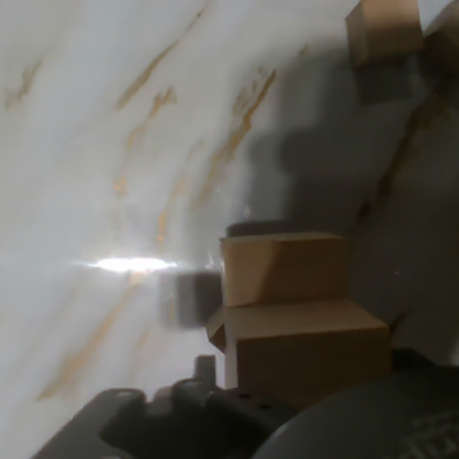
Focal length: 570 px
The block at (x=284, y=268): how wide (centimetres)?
2.7cm
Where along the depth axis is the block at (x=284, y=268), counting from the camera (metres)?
0.234m
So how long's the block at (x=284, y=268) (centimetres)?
4.9cm
